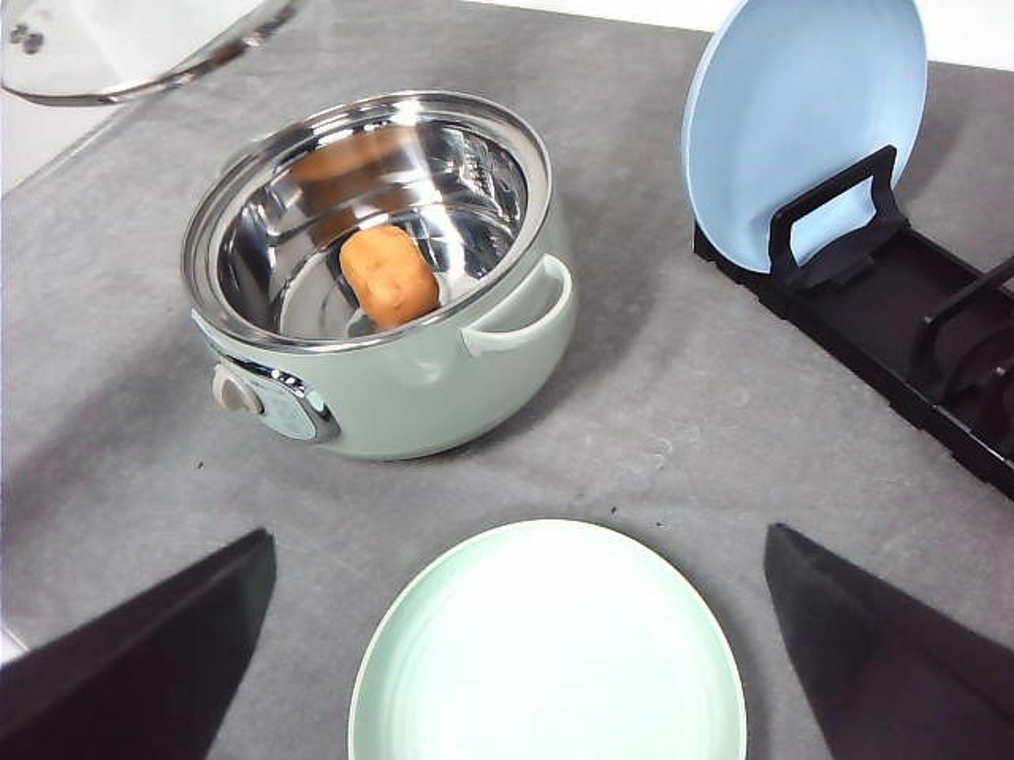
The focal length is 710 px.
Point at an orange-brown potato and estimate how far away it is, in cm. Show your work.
Position in the image: (392, 273)
Endpoints: (354, 291), (423, 257)
Span in pixels = sqrt((423 - 354)**2 + (291 - 257)**2) = 77 px
Real span ~ 5.2 cm
Distance = focal length * real span / span in pixels = 710 * 5.2 / 77 = 47.9 cm
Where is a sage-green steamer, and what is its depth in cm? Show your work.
Position in the image: (396, 380)
Endpoints: (197, 325), (562, 237)
Span in pixels = sqrt((562 - 197)**2 + (325 - 237)**2) = 375 px
Real span ~ 22.3 cm
Distance = focal length * real span / span in pixels = 710 * 22.3 / 375 = 42.2 cm
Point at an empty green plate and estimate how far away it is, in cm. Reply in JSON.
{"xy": [545, 649], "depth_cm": 39.6}
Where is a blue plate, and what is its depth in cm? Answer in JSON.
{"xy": [800, 113], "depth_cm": 49.1}
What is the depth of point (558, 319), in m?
0.41
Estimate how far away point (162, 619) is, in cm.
9.1
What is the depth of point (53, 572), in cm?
49.2
